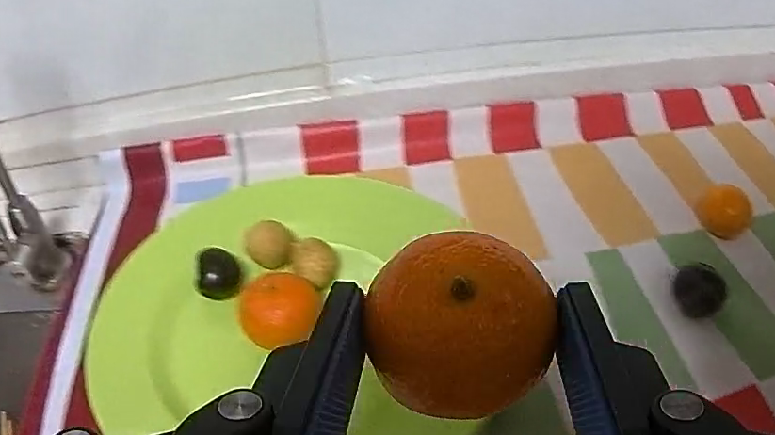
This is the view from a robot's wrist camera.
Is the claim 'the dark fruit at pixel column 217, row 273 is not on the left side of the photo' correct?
No.
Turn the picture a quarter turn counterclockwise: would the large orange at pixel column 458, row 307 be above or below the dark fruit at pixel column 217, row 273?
Above.
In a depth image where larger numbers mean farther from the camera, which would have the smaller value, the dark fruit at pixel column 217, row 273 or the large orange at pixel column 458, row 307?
The large orange.
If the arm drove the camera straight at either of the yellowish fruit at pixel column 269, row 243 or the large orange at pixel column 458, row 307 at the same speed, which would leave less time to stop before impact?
The large orange.
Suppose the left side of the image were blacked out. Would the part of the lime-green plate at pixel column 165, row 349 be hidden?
Yes.
